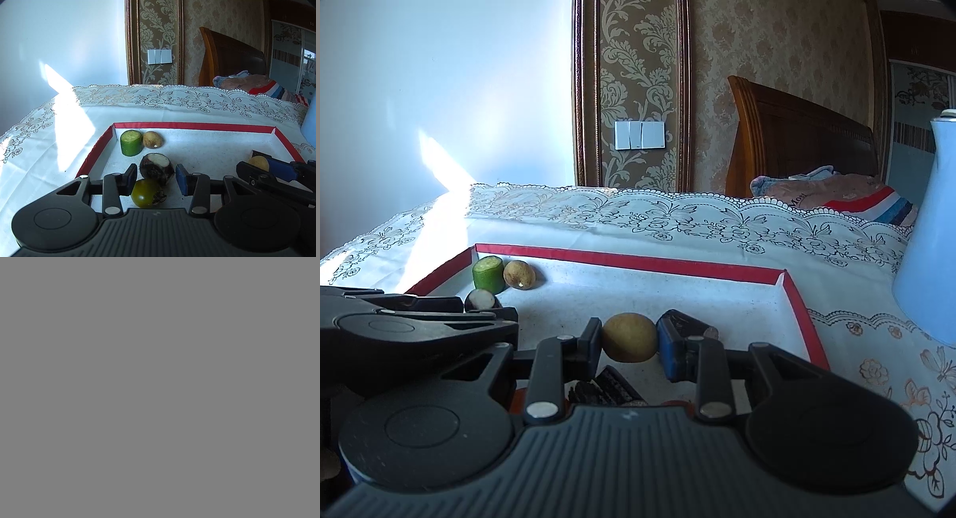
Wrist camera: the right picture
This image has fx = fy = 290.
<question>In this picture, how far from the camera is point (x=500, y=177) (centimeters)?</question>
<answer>About 80.6 cm.</answer>
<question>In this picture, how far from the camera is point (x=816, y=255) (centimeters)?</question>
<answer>About 33.4 cm.</answer>
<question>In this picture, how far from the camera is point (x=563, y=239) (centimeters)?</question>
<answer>About 37.6 cm.</answer>
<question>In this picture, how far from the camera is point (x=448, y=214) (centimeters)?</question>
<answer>About 49.3 cm.</answer>
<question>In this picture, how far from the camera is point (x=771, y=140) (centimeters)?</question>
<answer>About 103.9 cm.</answer>
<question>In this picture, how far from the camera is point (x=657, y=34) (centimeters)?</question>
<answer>About 76.1 cm.</answer>
